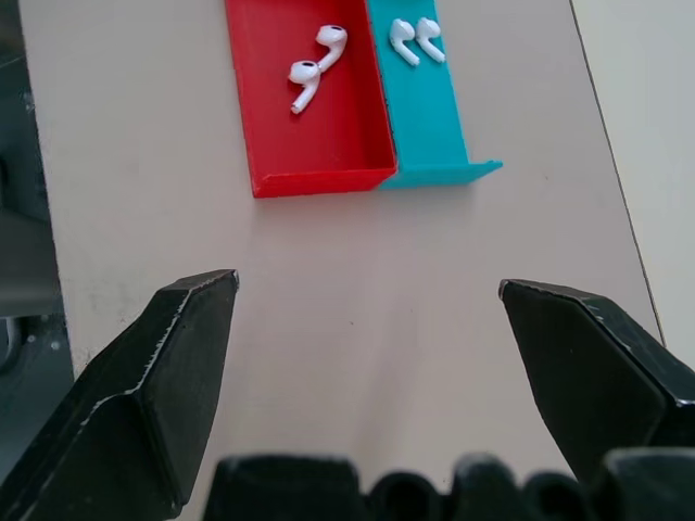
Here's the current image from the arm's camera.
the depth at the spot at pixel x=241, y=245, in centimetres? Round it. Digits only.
22
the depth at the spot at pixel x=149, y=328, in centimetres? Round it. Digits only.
7
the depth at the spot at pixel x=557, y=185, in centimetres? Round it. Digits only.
32
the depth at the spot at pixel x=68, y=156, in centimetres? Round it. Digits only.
20
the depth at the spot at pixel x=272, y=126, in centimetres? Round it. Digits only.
24
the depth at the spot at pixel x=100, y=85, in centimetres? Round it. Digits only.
21
